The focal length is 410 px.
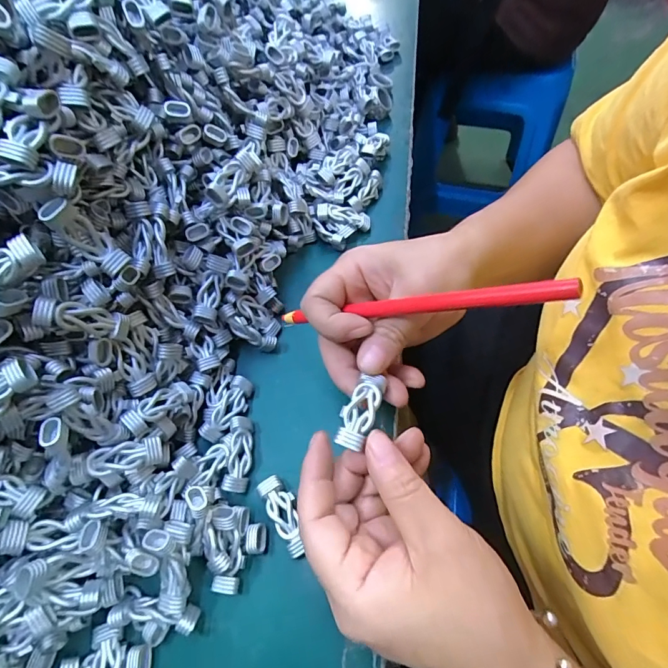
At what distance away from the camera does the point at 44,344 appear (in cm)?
21.9

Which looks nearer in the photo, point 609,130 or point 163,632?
point 163,632

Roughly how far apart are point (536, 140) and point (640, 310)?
871 millimetres

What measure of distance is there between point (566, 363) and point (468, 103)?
2.676 feet

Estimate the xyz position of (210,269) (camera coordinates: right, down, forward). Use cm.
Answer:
(-8.2, -4.3, 27.3)

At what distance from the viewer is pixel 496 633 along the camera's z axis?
161mm

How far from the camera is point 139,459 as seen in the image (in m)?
0.225

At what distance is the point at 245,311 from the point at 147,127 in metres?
0.128

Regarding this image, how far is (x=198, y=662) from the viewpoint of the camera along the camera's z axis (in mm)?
212

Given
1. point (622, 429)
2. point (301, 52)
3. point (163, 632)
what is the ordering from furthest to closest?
point (301, 52), point (163, 632), point (622, 429)

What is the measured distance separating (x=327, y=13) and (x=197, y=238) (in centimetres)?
31.4

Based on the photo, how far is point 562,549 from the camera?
19.5 cm

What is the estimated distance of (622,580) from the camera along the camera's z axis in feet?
0.519

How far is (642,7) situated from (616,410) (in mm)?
1977

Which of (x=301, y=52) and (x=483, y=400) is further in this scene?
(x=483, y=400)

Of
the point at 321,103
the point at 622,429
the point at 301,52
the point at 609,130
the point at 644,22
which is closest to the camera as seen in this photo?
the point at 622,429

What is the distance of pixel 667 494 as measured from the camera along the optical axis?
164mm

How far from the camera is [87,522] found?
207 mm

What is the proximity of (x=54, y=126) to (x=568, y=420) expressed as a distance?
29.4 cm

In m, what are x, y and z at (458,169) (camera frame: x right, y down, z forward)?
(0.396, -0.523, 1.304)

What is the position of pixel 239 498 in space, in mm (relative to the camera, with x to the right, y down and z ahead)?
(-57, 100, 248)

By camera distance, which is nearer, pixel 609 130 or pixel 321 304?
pixel 321 304

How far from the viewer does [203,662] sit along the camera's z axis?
0.697 feet
